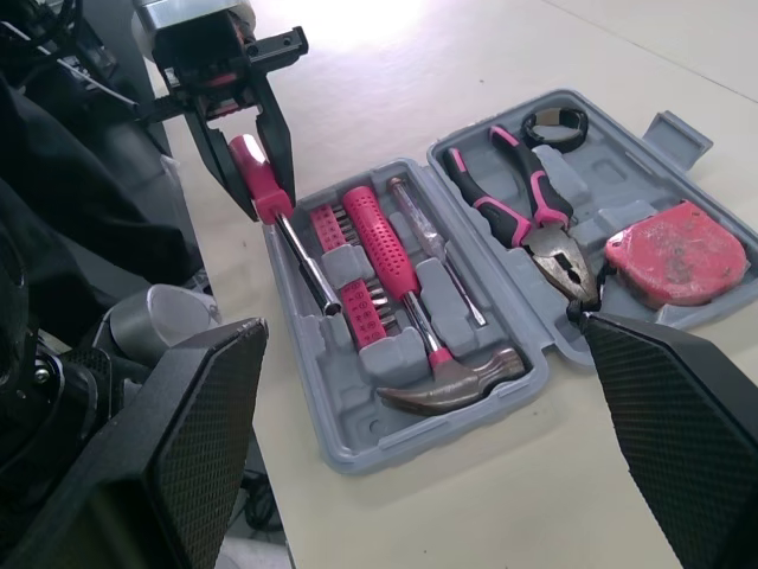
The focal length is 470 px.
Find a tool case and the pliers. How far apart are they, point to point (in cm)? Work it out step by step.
Tool case: pixel (620, 178), depth ~ 29.5 cm
Pliers: pixel (557, 254), depth ~ 27.0 cm
Difference in the image plane ~ 7.0 cm
Depth difference = 29.5 - 27.0 = 2.5 cm
Straight-line distance = sqrt(difference in the image plane**2 + depth difference**2) = sqrt(7.0**2 + 2.5**2) = 7.4 cm
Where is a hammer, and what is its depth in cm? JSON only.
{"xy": [458, 385], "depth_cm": 23.8}
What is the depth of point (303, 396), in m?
0.269
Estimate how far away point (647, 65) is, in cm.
37.4
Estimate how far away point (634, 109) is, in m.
0.345
